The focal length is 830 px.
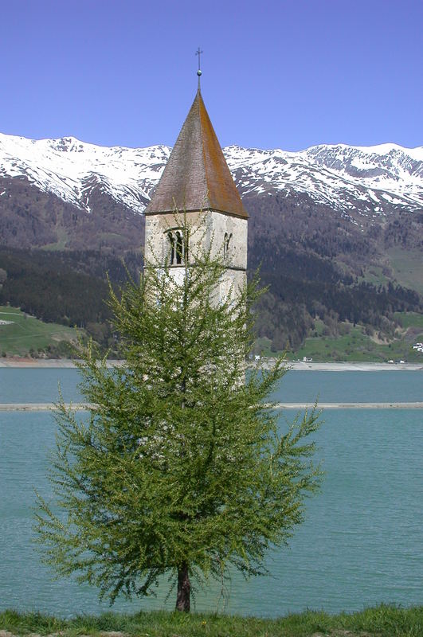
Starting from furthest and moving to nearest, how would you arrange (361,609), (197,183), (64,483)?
1. (197,183)
2. (361,609)
3. (64,483)

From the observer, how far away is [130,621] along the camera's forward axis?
55.7ft

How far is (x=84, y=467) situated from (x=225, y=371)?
12.9ft

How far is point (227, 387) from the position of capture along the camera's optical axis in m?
19.2

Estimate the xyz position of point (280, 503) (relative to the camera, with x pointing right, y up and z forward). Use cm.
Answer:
(161, -430, 1927)

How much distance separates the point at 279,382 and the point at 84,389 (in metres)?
5.96

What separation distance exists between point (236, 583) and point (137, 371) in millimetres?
11833

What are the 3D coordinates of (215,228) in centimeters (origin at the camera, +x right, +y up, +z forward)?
(17, 384, 3528)

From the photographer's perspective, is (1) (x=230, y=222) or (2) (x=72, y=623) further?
(1) (x=230, y=222)

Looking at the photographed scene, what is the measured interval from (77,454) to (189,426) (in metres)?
2.78

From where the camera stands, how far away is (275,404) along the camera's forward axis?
20.3 metres

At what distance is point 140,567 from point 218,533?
183 cm

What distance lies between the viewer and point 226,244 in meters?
36.3

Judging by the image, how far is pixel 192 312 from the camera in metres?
20.6

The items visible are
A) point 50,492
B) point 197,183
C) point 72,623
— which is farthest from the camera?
point 50,492

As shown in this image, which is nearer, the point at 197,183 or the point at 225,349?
the point at 225,349

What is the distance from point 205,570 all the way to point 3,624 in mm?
4300

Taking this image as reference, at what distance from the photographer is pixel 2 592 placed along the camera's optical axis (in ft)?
85.0

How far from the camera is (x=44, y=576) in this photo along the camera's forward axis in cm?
2814

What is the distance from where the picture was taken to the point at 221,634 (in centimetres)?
1524

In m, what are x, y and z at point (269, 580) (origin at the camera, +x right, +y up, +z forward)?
(2.01, -9.04, 28.67)

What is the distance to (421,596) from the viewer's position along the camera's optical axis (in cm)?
2617

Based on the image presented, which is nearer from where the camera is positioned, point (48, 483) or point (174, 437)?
point (174, 437)
